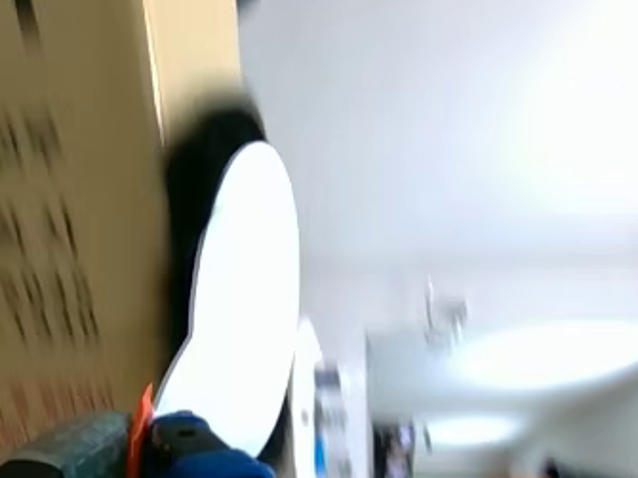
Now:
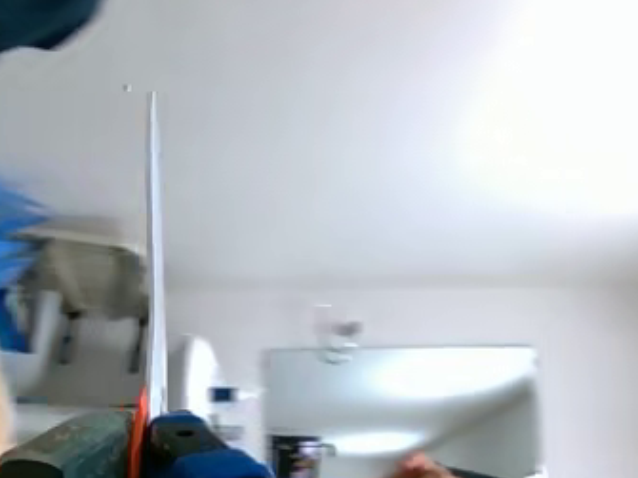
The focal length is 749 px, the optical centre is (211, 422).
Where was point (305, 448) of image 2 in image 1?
[403, 435]
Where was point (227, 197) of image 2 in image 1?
[336, 178]
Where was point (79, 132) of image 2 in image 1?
hidden
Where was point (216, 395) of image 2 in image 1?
[320, 379]
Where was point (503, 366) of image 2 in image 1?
[618, 349]
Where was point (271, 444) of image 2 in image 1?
[371, 431]
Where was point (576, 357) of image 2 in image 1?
out of view
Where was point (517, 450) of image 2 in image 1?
[633, 440]
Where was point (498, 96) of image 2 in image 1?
[627, 64]
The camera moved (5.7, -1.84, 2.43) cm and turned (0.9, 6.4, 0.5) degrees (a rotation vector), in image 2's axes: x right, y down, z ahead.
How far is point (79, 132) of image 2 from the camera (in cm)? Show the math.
In image 1: hidden, so can't triangulate
Estimated depth ≈ 159.6 cm
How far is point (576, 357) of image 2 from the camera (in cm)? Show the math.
In image 1: out of view, so can't triangulate
Estimated depth ≈ 227.7 cm
